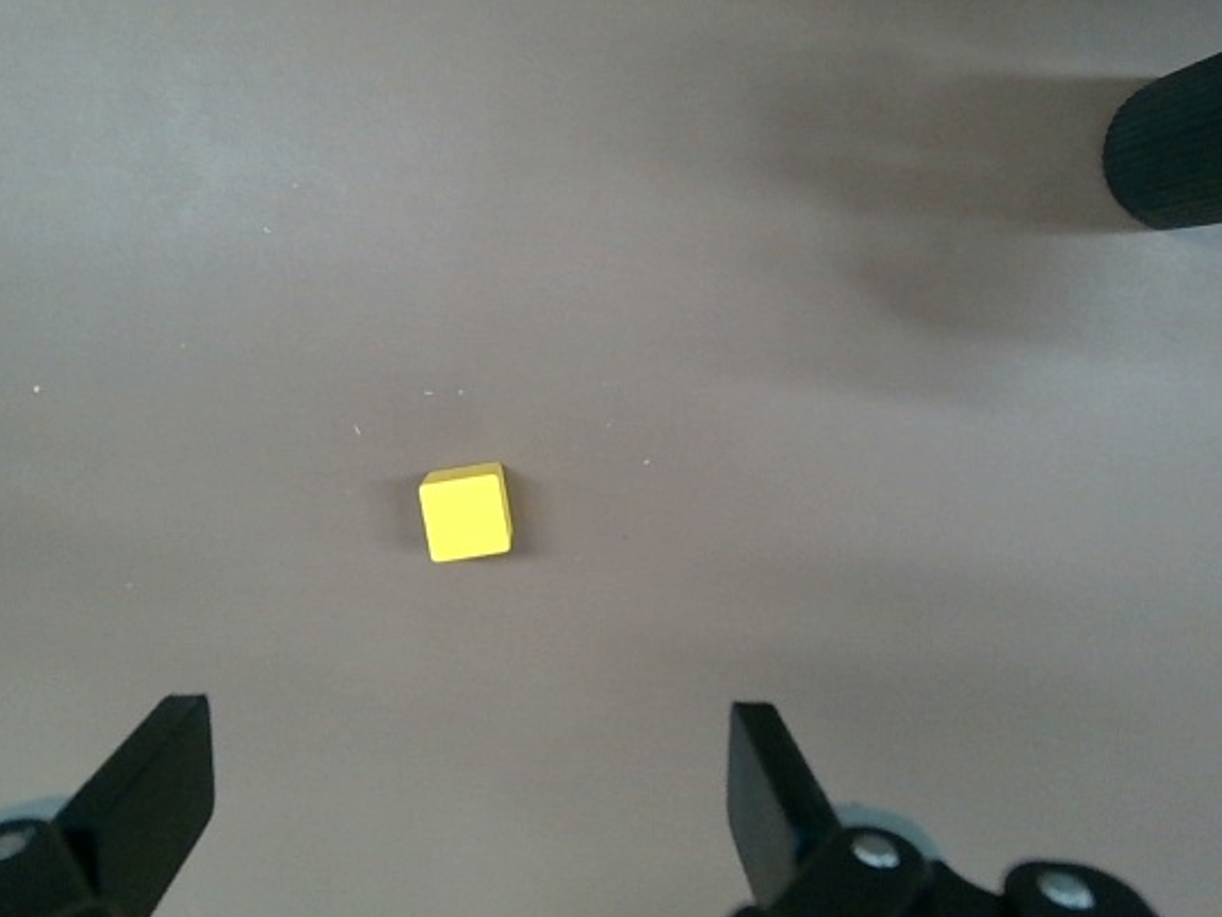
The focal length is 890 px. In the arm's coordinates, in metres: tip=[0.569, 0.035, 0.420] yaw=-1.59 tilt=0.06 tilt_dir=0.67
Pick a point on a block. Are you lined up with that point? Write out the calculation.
Block: pixel (470, 514)
Going straight down, the gripper lands at: (540, 449)
Offset right in the image ≈ -0.042 m
Offset up in the image ≈ -0.034 m
Image right, in the arm's axes = (cos(yaw), sin(yaw)) = (cos(-1.59), sin(-1.59)) = (-0.019, -1.000)
Image up, in the arm's axes = (-sin(yaw), cos(yaw)) = (1.000, -0.019)
Move = offset right × image right + offset up × image up = -0.042 × (-0.019, -1.000) + (-0.034) × (1.000, -0.019) = (-0.033, 0.043) m
Goal = tip + move = (0.569, 0.035) + (-0.033, 0.043) = (0.536, 0.078) m
Length of the move = √((-0.033)² + 0.043²) = 0.054 m
Lined up (within 0.02 m)? 0.054 ≥ 0.02, so no
